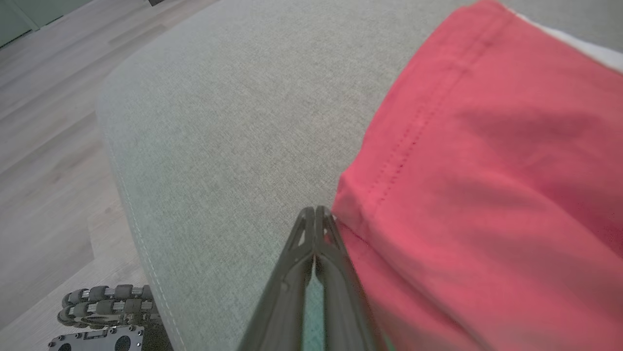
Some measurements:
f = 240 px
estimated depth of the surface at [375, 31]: 21.8 cm
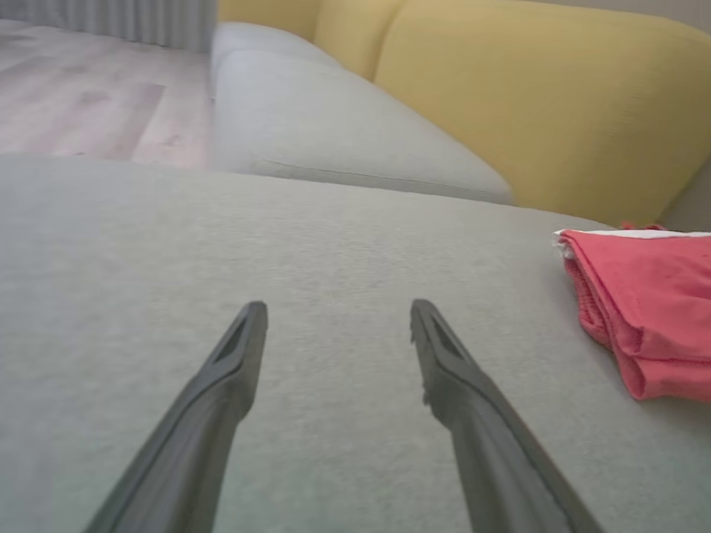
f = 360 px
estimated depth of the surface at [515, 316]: 26.9 cm
